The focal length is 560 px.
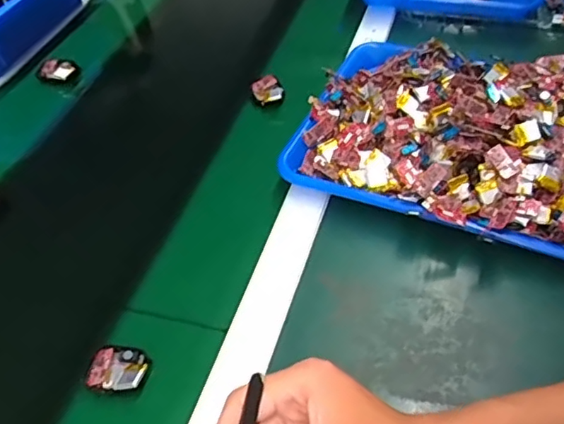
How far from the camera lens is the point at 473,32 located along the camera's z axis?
0.71 meters

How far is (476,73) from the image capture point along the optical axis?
565 mm

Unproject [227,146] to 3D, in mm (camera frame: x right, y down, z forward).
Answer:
(-56, -70, 611)

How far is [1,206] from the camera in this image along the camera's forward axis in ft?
1.95

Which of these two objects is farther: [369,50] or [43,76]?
[43,76]

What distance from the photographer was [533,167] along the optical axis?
45.5 cm

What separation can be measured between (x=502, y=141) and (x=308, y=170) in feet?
0.61

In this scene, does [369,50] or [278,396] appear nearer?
[278,396]

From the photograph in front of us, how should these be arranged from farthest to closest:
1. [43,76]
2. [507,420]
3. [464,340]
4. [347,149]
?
[43,76]
[347,149]
[464,340]
[507,420]

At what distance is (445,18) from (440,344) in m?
0.47

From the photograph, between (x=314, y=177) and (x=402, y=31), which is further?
(x=402, y=31)

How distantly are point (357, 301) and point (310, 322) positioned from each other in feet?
0.15

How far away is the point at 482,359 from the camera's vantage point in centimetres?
41.2

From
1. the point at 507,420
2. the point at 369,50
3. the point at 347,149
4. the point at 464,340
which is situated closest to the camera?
the point at 507,420

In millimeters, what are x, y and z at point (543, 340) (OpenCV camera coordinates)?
(214, 105, 431)

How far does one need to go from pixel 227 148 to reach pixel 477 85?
264 mm

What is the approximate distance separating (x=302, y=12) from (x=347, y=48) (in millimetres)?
71

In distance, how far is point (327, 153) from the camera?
543mm

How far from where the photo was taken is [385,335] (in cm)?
43.8

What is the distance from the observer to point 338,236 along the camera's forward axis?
19.62 inches

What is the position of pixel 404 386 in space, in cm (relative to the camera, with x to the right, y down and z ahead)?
(9.2, 13.2, 40.7)

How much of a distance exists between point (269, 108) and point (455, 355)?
360mm

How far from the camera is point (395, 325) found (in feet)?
1.45
